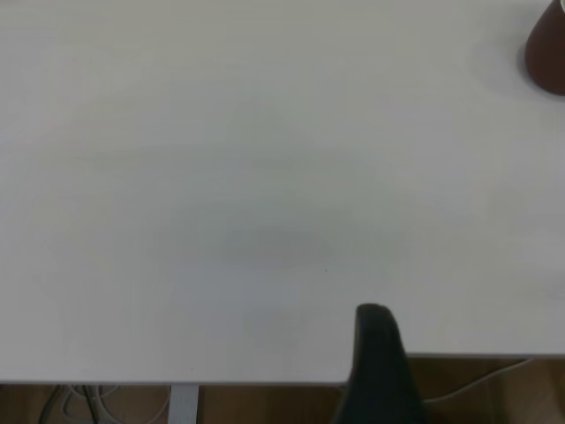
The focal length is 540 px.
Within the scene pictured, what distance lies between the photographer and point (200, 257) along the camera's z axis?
49.1 centimetres

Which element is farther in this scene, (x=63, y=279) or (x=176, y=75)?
(x=176, y=75)

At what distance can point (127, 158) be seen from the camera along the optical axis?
0.535 meters

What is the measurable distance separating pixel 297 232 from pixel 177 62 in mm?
239

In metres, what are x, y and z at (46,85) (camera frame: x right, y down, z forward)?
(-0.253, -0.140, 0.572)

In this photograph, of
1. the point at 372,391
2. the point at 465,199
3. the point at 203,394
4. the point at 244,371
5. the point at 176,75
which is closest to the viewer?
the point at 372,391

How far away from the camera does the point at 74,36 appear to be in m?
0.601

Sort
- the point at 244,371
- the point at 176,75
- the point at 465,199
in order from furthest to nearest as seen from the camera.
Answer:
the point at 176,75, the point at 465,199, the point at 244,371

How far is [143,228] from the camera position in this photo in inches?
19.79

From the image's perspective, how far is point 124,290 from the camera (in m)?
0.477

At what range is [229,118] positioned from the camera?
556 mm

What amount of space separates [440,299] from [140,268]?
0.266 m

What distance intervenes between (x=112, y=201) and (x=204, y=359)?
0.176m

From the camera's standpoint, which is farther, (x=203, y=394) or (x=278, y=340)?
(x=203, y=394)

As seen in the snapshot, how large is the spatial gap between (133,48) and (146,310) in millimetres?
297

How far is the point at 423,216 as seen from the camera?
510 millimetres

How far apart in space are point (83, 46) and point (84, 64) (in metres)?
0.026

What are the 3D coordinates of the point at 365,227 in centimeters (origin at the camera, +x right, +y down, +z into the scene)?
(7.2, 0.8, 50.5)

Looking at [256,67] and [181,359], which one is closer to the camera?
[181,359]

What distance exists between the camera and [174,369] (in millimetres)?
449

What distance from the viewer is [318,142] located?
54.4 cm

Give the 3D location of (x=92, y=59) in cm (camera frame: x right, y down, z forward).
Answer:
(-21.1, -17.1, 58.7)

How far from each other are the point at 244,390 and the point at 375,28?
75.0 cm
